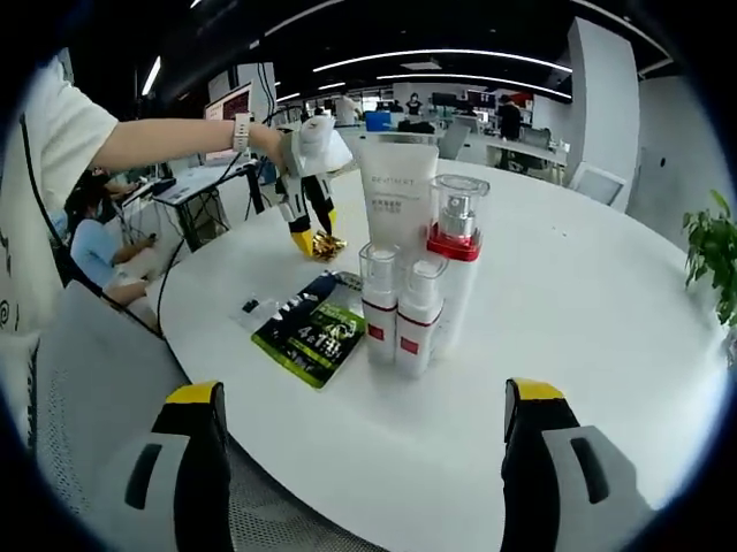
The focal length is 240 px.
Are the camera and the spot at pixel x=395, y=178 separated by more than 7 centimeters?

Yes

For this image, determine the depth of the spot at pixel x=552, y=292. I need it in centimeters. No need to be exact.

28

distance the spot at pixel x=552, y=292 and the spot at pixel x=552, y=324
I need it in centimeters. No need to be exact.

7

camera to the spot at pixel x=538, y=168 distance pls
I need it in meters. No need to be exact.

2.25

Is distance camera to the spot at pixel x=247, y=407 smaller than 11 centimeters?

No

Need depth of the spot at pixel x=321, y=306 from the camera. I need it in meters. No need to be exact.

0.29

